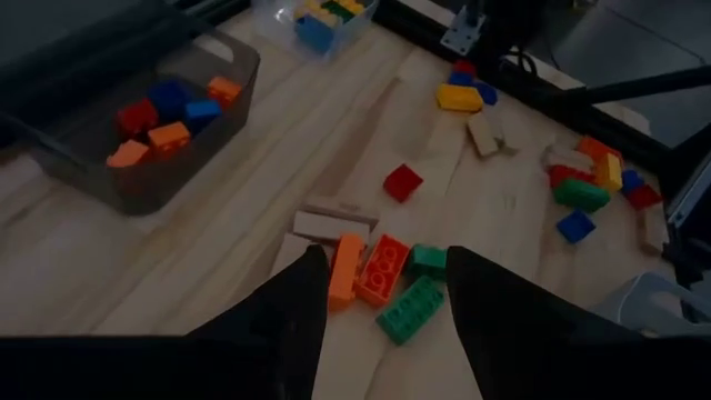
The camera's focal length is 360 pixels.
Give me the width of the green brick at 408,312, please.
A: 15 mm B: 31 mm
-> B: 31 mm
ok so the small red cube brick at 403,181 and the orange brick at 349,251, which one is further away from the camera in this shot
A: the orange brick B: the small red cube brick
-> B: the small red cube brick
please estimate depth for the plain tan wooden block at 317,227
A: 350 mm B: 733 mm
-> A: 350 mm
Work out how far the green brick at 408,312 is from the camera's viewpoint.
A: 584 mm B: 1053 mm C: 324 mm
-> C: 324 mm
